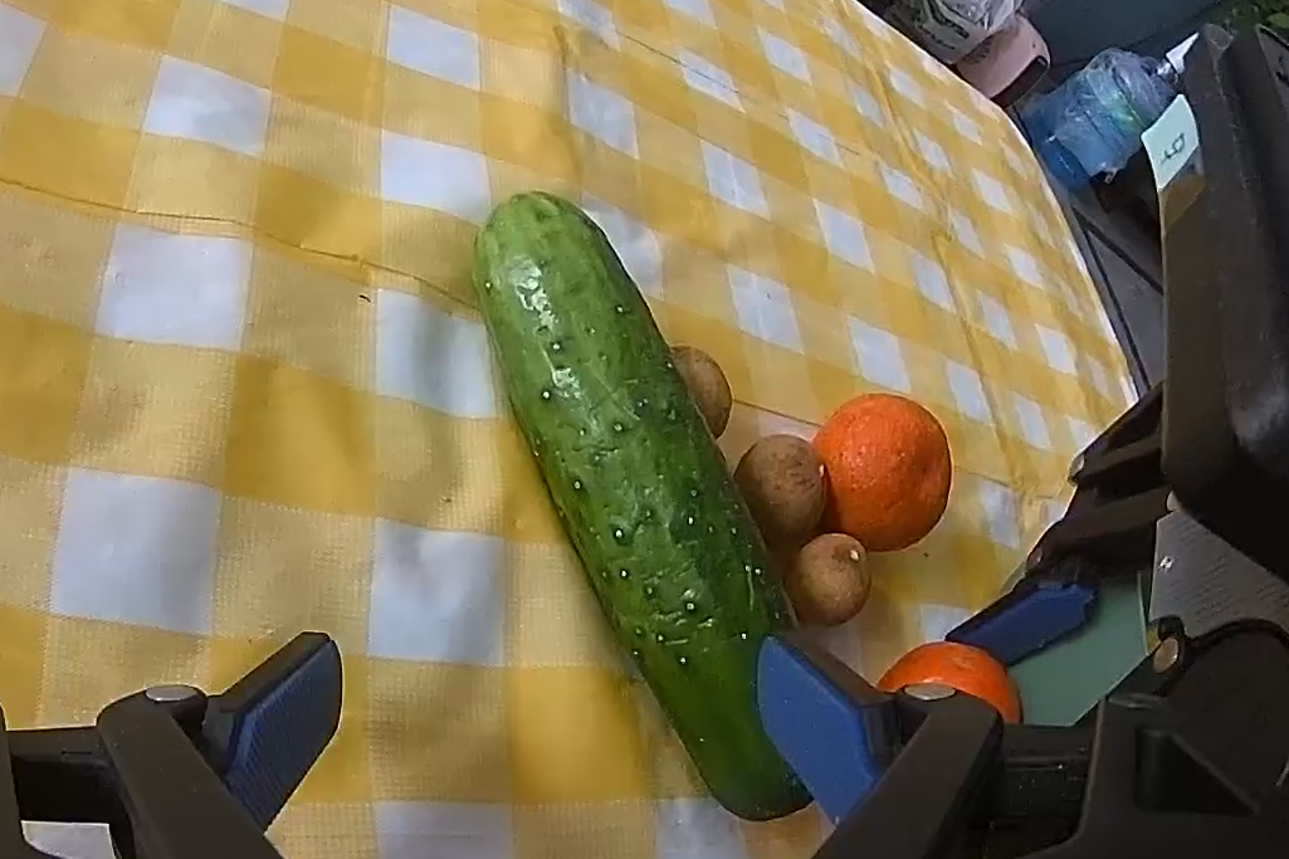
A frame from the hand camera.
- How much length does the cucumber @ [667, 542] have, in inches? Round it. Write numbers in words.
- Six inches.
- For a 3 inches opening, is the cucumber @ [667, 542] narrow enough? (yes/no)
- Yes.
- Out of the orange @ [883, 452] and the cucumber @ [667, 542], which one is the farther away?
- The orange.
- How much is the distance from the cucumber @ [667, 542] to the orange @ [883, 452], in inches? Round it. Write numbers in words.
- Four inches.
